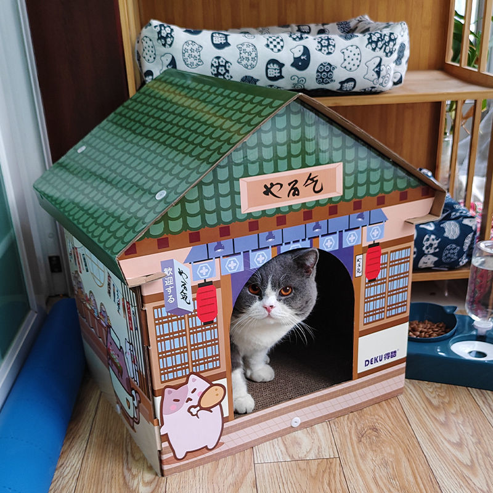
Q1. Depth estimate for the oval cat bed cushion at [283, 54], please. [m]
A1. 1.54

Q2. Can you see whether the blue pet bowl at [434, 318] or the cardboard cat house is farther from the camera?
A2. blue pet bowl

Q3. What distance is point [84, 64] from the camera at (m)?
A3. 1.73

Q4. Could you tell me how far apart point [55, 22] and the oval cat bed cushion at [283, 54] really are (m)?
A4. 0.49

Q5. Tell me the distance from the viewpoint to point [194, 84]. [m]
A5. 1.42

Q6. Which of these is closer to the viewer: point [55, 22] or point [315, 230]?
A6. point [315, 230]

